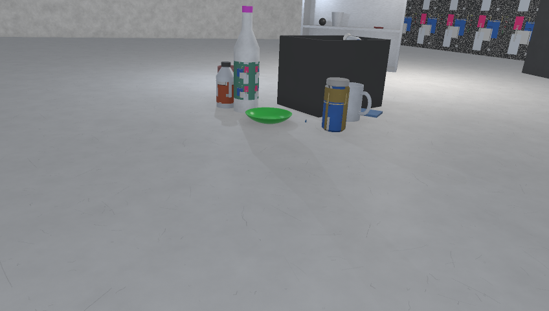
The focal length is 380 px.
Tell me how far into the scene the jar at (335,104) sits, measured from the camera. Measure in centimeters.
97.0
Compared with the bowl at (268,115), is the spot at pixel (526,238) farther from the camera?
no
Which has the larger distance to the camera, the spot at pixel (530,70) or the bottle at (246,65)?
spot at pixel (530,70)
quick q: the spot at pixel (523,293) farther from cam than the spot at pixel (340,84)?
no
